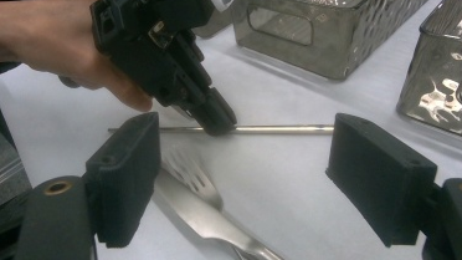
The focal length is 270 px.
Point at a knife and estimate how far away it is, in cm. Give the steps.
Location: (205, 219)
Opposite edges: (204, 237), (221, 214)
Apparent span = √((221 - 204)² + (237 - 214)²) = 29 px
Physical span ≈ 1.8 cm
Depth = focal length · physical span / apparent span = 270 · 1.8 / 29 = 16.8 cm
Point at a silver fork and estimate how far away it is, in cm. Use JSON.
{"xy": [183, 167], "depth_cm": 22.9}
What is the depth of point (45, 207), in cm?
5.8
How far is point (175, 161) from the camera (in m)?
0.23
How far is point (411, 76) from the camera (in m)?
0.20
